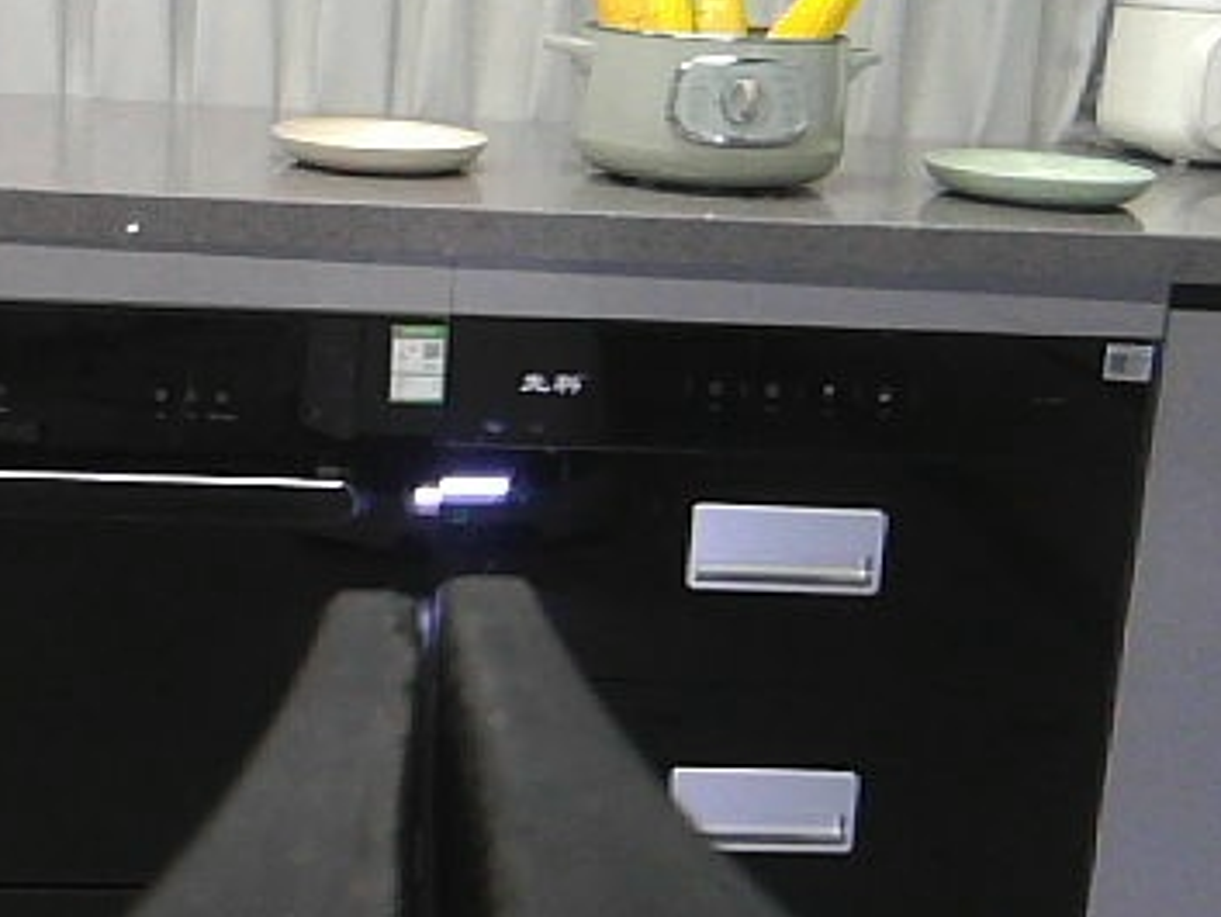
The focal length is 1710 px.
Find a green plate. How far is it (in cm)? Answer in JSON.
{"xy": [1039, 178], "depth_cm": 148.3}
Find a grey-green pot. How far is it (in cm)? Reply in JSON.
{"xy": [707, 112], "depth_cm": 142.2}
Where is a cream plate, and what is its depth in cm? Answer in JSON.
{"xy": [378, 147], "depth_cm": 156.2}
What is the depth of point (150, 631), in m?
1.396
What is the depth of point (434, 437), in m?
1.384
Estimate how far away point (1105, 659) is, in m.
1.463
